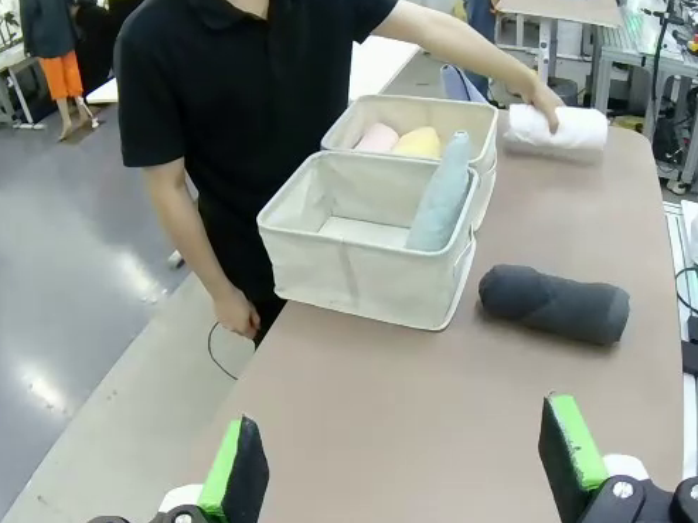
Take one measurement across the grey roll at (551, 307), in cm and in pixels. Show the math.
True span ≈ 7.5 cm
Edge pixels: (547, 331), (558, 276)
Span in pixels = √((558 − 547)² + (331 − 276)²) = 56 px
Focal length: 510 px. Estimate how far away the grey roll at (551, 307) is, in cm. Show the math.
Distance = focal length × true span ÷ span in pixels = 510 × 7.5 ÷ 56 = 68.3 cm
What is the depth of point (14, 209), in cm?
289.5
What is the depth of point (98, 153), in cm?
326.8
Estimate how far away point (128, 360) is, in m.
1.887
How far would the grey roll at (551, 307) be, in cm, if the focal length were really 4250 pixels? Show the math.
Distance = focal length × true span ÷ span in pixels = 4250 × 7.5 ÷ 56 = 569.2 cm
